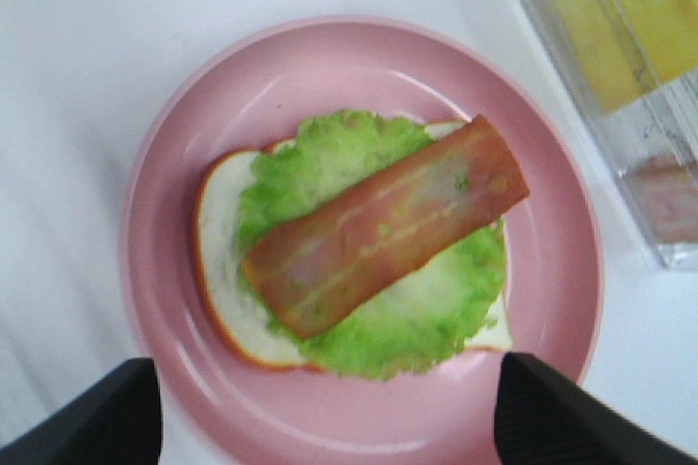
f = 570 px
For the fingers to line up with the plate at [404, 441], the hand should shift 0.036 m to the right.
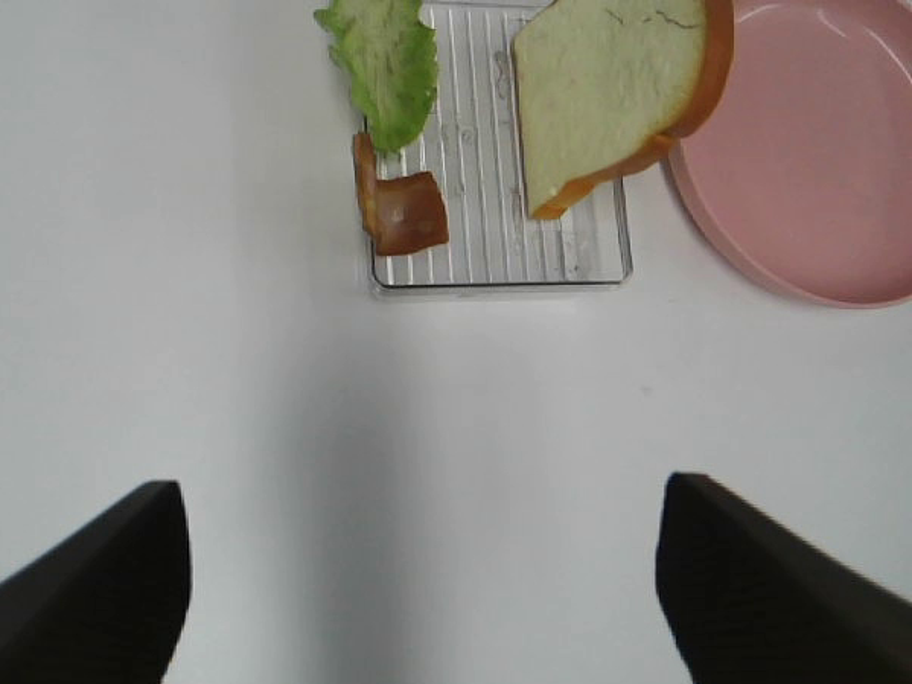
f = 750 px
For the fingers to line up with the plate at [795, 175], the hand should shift 0.234 m to the right.
